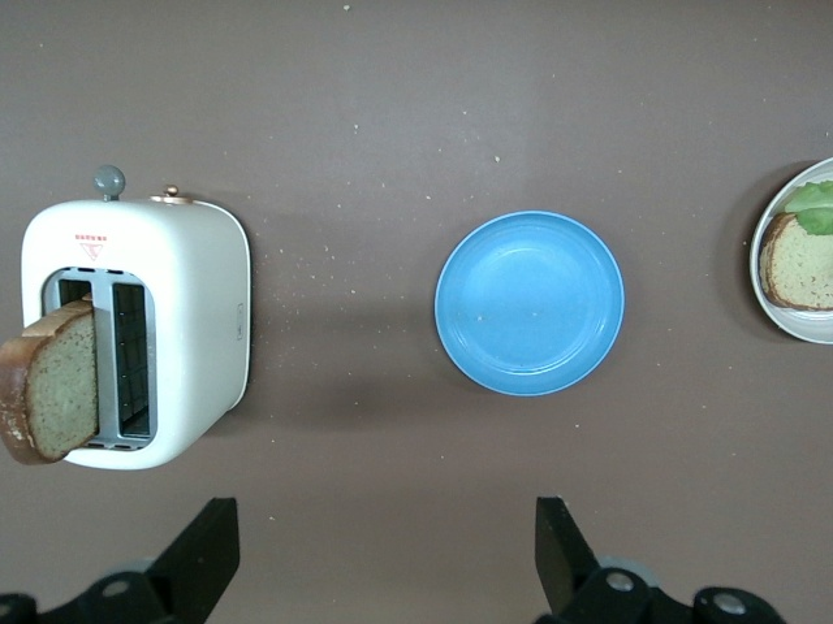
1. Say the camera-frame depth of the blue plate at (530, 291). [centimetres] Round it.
54 cm
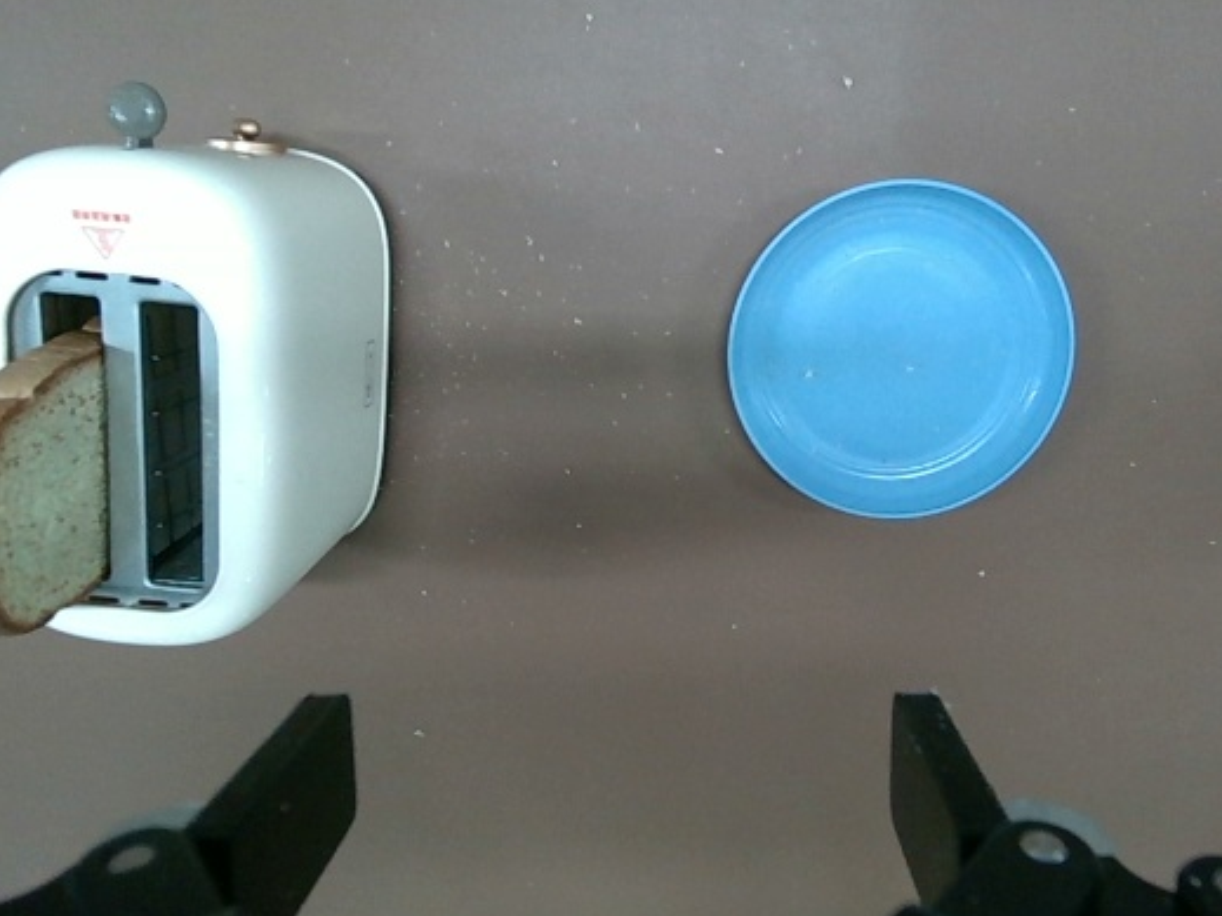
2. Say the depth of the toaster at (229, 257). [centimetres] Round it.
37 cm
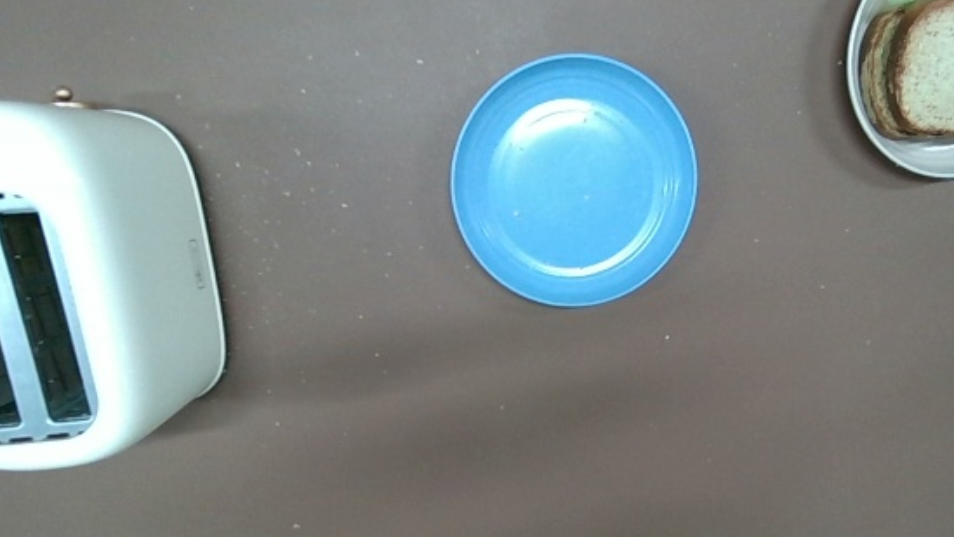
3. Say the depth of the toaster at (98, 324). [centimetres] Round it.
40 cm
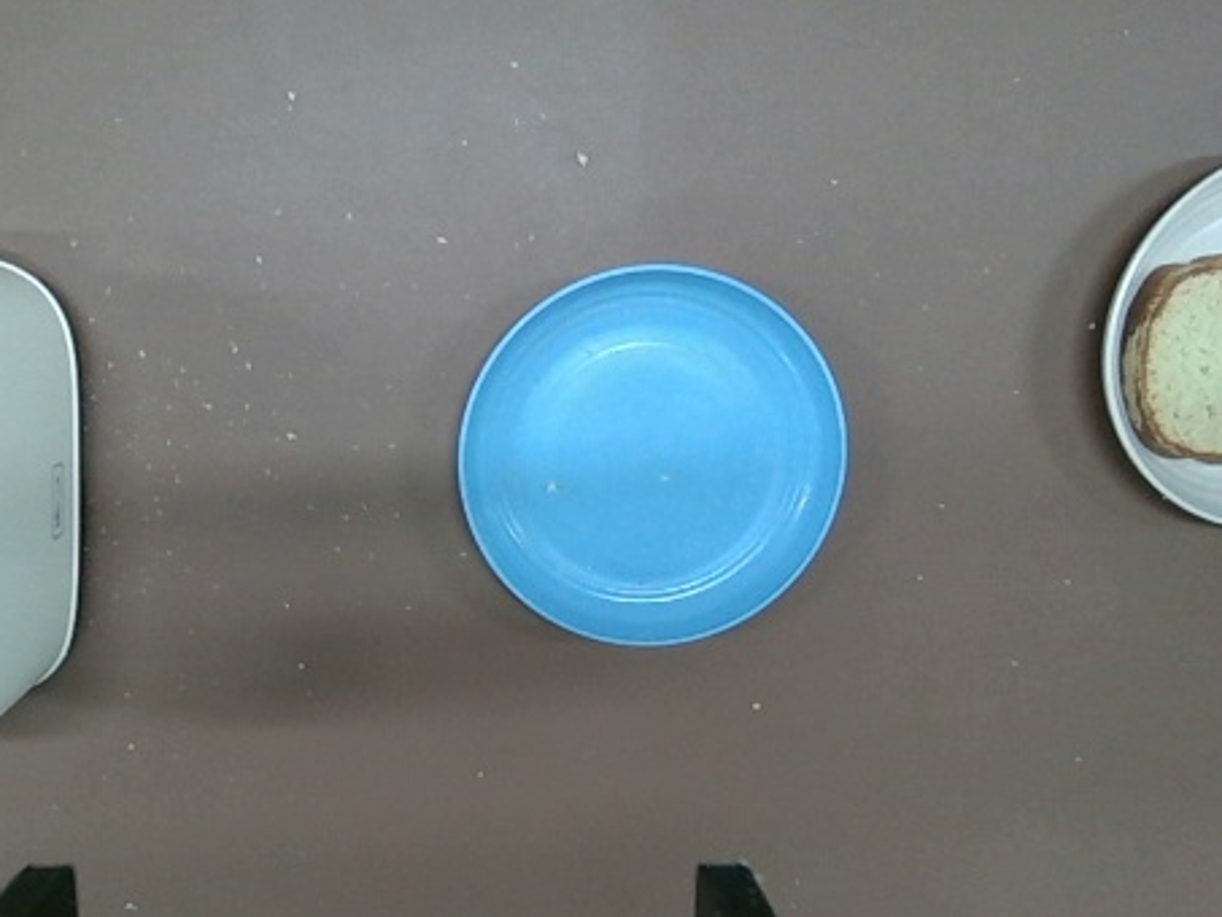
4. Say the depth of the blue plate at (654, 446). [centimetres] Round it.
55 cm
